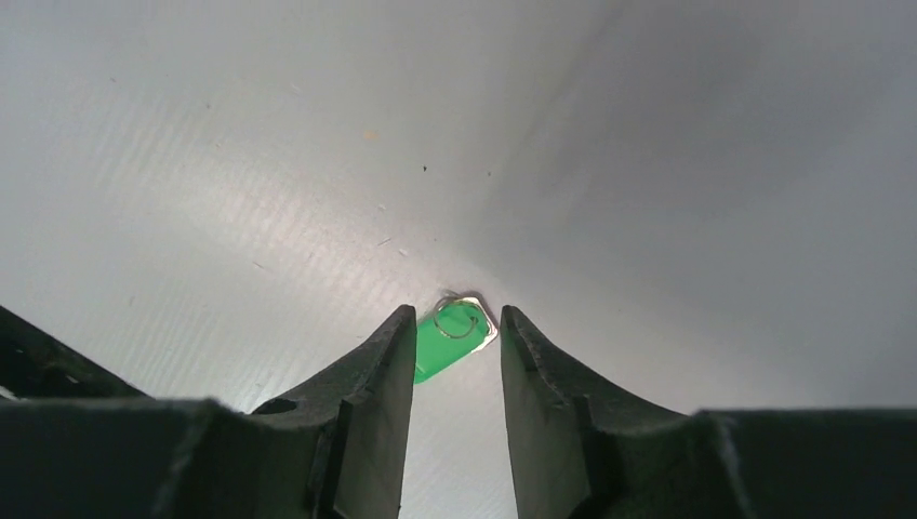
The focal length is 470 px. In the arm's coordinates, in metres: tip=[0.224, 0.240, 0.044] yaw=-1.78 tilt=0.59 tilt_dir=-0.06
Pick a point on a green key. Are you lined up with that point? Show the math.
Green key: pixel (456, 330)
Going straight down, the gripper lands at: (466, 271)
Gap right in the image ≈ -0.003 m
Gap up in the image ≈ -0.025 m
Image right, in the arm's axes = (cos(yaw), sin(yaw)) = (cos(-1.78), sin(-1.78)) = (-0.208, -0.978)
Image up, in the arm's axes = (-sin(yaw), cos(yaw)) = (0.978, -0.208)
Move = gap right · image right + gap up · image up = -0.003 · (-0.208, -0.978) + (-0.025) · (0.978, -0.208) = (-0.024, 0.008) m
New position = tip + move = (0.224, 0.240) + (-0.024, 0.008) = (0.200, 0.248) m
Distance to move = √((-0.024)² + 0.008²) = 0.025 m
Lined up (within 0.02 m)? 0.025 ≥ 0.02, so no
